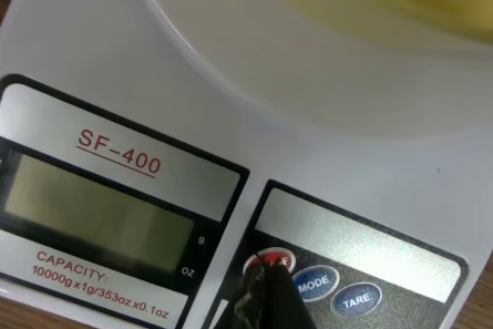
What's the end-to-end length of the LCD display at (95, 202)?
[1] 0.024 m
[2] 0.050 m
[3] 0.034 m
2

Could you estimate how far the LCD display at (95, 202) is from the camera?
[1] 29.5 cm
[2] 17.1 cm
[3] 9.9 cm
3

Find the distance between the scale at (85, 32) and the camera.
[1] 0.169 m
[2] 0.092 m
2

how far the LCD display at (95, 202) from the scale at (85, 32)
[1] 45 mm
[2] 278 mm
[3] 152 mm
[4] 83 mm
1

